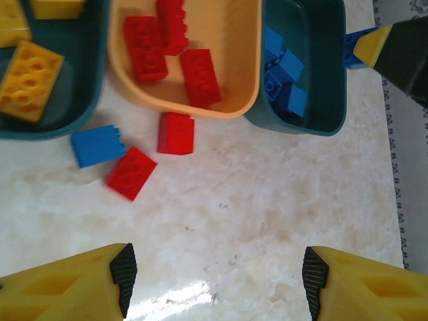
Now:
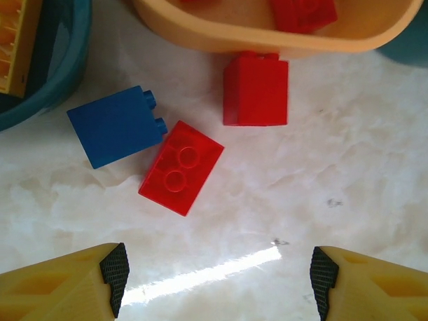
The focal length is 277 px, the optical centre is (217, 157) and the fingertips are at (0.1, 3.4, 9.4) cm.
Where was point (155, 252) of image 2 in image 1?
[108, 231]
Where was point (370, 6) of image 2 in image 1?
[236, 97]
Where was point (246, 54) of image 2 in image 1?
[171, 113]
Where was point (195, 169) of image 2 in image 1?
[139, 175]
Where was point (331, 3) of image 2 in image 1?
[218, 91]
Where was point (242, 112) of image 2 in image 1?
[168, 145]
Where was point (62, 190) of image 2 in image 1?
[51, 184]
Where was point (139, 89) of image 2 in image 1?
[112, 126]
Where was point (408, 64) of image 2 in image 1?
[263, 127]
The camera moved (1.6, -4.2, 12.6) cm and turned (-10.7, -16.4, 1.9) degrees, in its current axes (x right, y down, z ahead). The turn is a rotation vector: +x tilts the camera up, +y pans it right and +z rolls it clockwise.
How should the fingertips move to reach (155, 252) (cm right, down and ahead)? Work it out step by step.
Same point in image 1: (108, 231)
Lens distortion: small
Without the rotation = (108, 231) rotated by (10.7, 16.4, -1.9) degrees = (196, 176)
Disparity in y = 176 - 252 = -76 px
Pixels from centre = 176 - 157 = 19 px
Depth = (focal length × move down - pixels from centre × move ahead) / disparity = (277 × (-4.2) - 19 × 12.6) / (-76) = (-1163.4 - 239.4) / (-76) = -1402.8 / (-76) = 18.5 cm
Right of the camera = (x - centre x) × depth / focal length = (155 - 217) × 18.5 / 277 = -4.1 cm
Down from the camera = (y - centre y) × depth / focal length = (252 - 157) × 18.5 / 277 = 6.3 cm
Offset = (right, down, depth) - fingertips = (-4.1, 6.3, 18.5) - (0.1, 3.4, 9.4) = (-4.2, 2.9, 9.1) cm
Would closing now pinch that exact spot? no
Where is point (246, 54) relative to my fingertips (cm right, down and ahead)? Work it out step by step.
Same point in image 1: (171, 113)
Lens distortion: small
Without the rotation = (171, 113) rotated by (10.7, 16.4, -1.9) degrees = (248, 58)
Disparity in y = 58 - 54 = 4 px, too small to triangulate
Depth ≈ 15.9 cm
Right of the camera = (x - centre x) × depth / focal length = (246 - 217) × 15.9 / 277 = 1.7 cm
Down from the camera = (y - centre y) × depth / focal length = (54 - 157) × 15.9 / 277 = -5.9 cm
Offset = (right, down, depth) - fingertips = (1.7, -5.9, 15.9) - (0.1, 3.4, 9.4) = (1.6, -9.3, 6.5) cm
Would closing now pinch that exact spot? no
